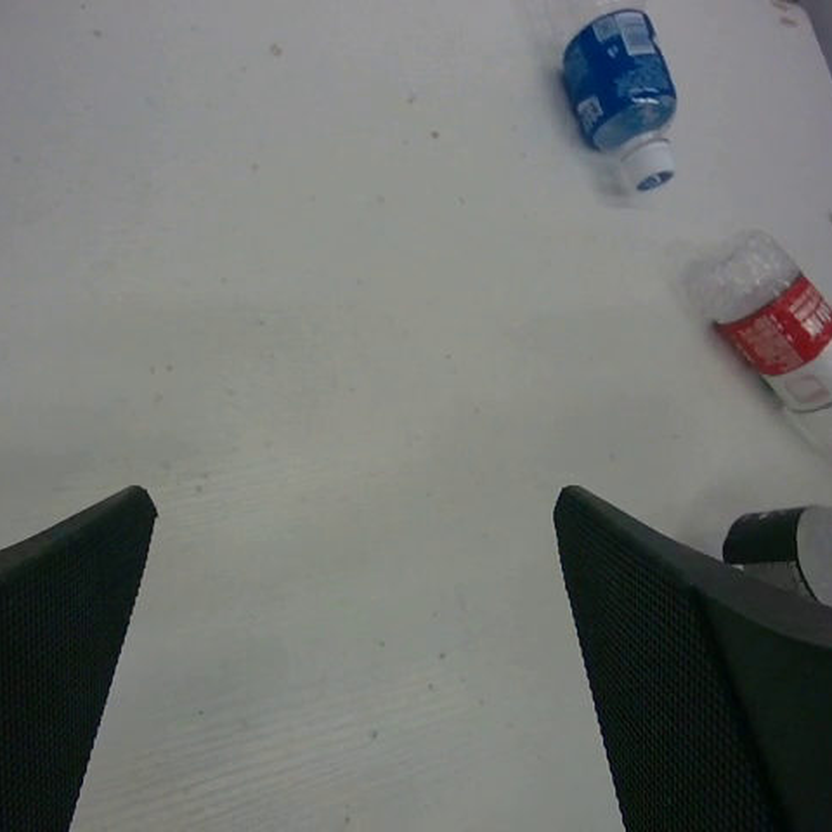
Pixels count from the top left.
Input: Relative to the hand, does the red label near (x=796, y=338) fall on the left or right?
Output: Right, as far as I can tell.
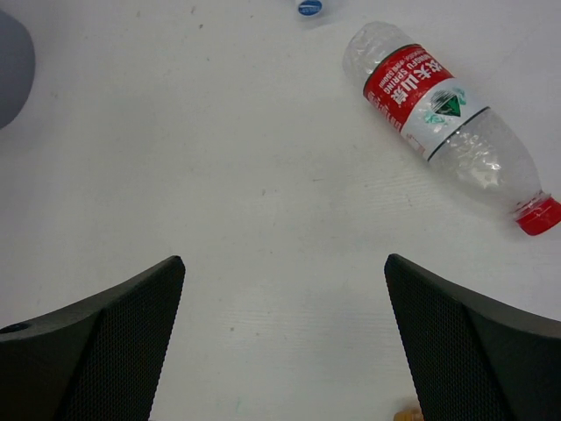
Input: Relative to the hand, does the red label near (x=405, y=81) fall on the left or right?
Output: Right, as far as I can tell.
